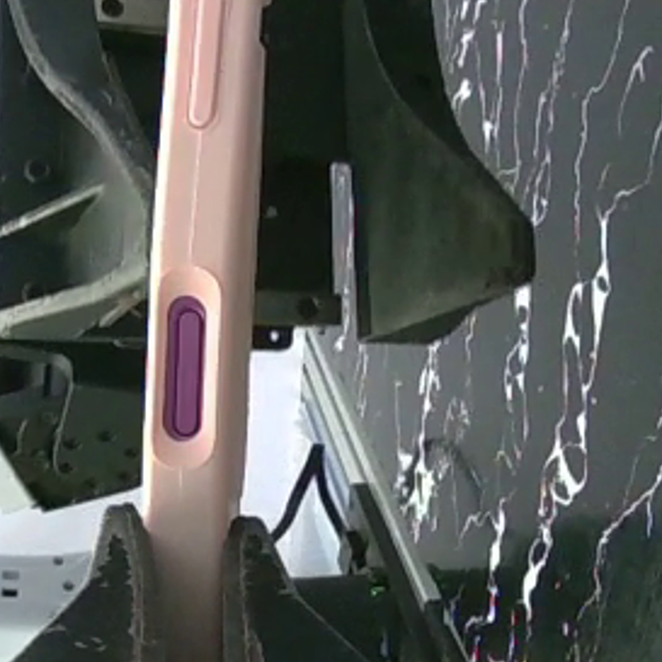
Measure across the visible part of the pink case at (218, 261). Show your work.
Physical span ≈ 1.3 cm
Edges: (153, 257), (255, 264)
Span in the image = sqrt((255 - 153)^2 + (264 - 257)^2) = 102 px
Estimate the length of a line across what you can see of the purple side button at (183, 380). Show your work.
Physical span ≈ 1.9 cm
Edges: (182, 440), (186, 297)
Span in the image = sqrt((186 - 182)^2 + (440 - 297)^2) = 143 px
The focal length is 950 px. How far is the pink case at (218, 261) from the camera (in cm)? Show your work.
Distance from the camera = focal length * physical span / span in the image = 950 * 1.3 / 102 = 12.1 cm
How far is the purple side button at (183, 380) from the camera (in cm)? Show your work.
Distance from the camera = focal length * physical span / span in the image = 950 * 1.9 / 143 = 12.6 cm
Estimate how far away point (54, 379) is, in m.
0.354
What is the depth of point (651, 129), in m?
0.268
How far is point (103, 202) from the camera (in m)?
0.196
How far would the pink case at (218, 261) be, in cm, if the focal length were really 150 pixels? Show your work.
Distance from the camera = focal length * physical span / span in the image = 150 * 1.3 / 102 = 1.9 cm
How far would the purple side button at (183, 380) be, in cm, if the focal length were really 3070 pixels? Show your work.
Distance from the camera = focal length * physical span / span in the image = 3070 * 1.9 / 143 = 40.8 cm
